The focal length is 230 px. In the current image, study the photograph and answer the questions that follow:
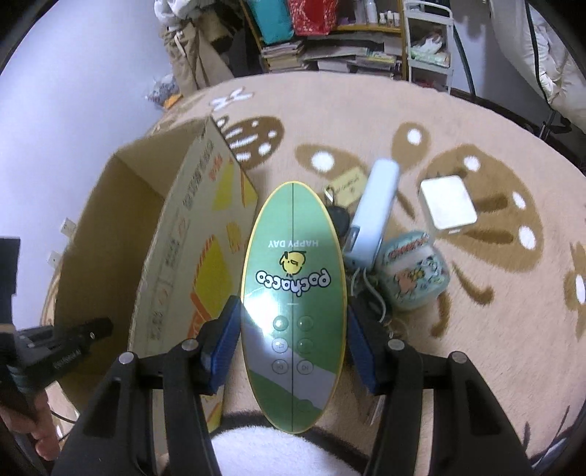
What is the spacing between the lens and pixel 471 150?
0.191m

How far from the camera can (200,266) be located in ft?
0.454

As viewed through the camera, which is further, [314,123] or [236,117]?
[236,117]

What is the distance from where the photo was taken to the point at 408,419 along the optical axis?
0.135 ft

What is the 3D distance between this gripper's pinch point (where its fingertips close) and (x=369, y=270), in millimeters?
70

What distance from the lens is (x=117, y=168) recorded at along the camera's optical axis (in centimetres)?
18.1

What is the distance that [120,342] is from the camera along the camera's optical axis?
0.599ft

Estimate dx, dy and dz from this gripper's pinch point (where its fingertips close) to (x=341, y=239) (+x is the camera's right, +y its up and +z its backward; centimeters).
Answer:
(4.2, 4.0, -6.3)

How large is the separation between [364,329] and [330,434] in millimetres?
120

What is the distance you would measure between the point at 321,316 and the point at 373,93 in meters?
0.341

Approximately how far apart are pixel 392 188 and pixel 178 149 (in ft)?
0.640

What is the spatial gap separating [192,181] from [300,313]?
98 mm

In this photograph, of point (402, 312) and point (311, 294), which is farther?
point (402, 312)

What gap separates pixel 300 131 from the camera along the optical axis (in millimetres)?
262

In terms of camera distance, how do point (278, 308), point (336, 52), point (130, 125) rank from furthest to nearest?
point (130, 125) → point (336, 52) → point (278, 308)

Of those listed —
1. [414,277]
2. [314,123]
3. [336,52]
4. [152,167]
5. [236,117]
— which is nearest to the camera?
[414,277]

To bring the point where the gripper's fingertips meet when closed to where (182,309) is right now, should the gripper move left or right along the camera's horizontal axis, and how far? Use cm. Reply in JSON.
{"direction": "left", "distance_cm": 6.6}

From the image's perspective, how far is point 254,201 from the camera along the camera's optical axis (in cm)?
22.2

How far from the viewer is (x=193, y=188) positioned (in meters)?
0.127

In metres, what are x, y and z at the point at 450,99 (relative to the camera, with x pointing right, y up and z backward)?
(0.264, 0.240, -0.249)

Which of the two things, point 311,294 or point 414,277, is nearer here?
point 311,294

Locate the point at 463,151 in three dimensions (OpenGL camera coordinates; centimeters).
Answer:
(20.3, 10.8, -19.3)

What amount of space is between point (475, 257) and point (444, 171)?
9.7 cm

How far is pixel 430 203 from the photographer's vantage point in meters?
0.166

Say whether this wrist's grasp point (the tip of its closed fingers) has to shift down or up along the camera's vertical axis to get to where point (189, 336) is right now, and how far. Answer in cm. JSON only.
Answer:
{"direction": "down", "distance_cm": 2.3}

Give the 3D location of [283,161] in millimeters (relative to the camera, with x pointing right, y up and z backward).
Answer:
(-9, 92, -244)

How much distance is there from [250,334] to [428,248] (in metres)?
0.139
